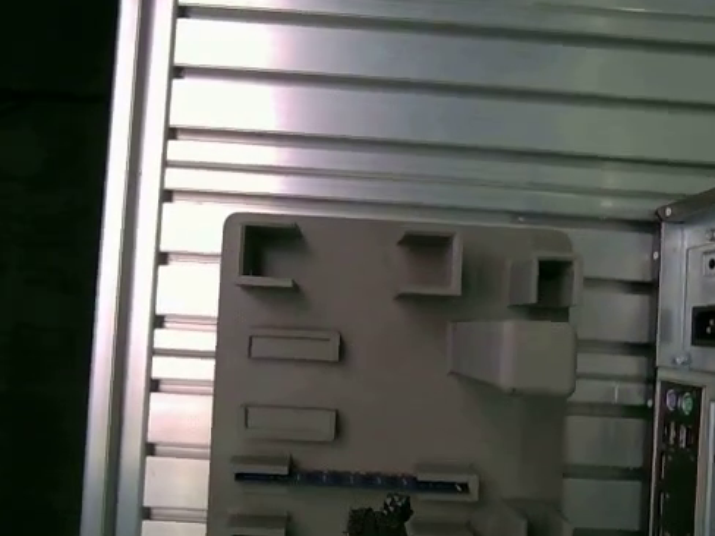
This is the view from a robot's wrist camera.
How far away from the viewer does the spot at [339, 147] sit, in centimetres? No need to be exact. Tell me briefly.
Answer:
About 37 centimetres.
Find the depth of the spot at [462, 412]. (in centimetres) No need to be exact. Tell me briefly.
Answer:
About 35 centimetres from the camera.
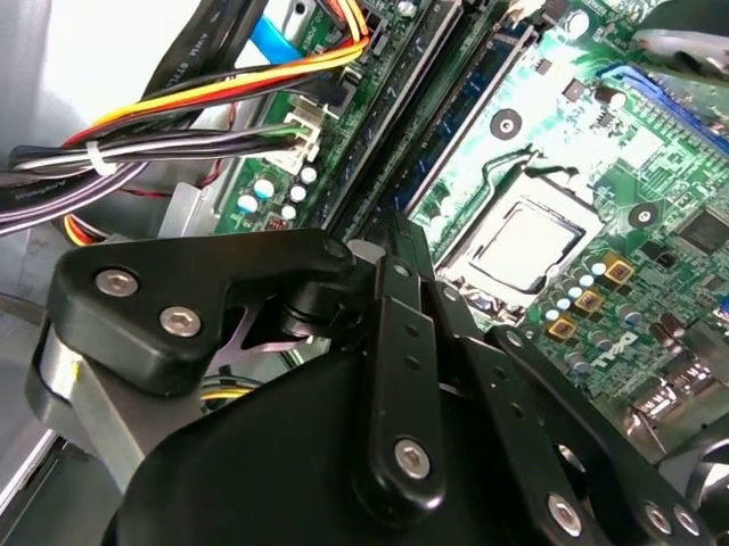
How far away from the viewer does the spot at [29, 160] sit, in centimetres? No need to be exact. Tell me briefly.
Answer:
About 12 centimetres.
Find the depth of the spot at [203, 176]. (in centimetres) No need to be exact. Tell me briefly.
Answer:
About 19 centimetres from the camera.
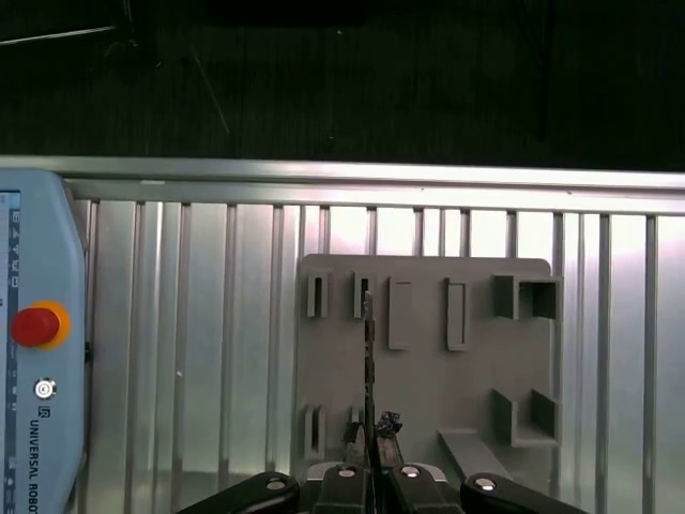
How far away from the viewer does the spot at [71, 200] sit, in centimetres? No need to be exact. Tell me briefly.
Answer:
About 34 centimetres.
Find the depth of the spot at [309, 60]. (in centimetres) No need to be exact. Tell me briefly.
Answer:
About 112 centimetres from the camera.
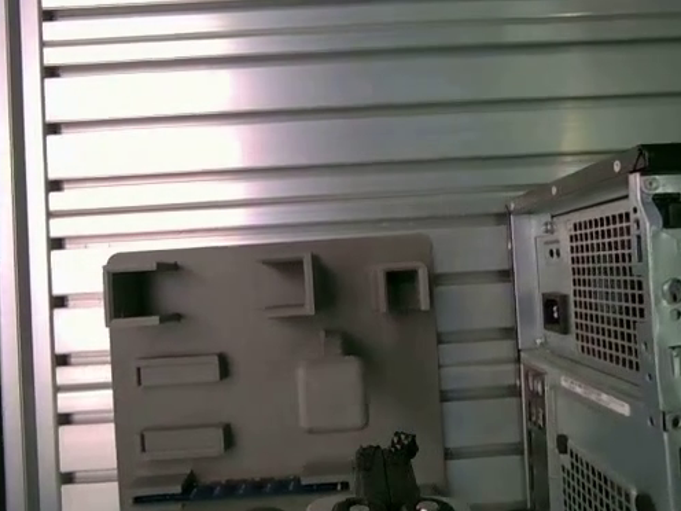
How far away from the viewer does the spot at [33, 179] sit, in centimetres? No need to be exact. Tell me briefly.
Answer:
About 37 centimetres.
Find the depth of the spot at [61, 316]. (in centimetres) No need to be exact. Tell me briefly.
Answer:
About 37 centimetres from the camera.
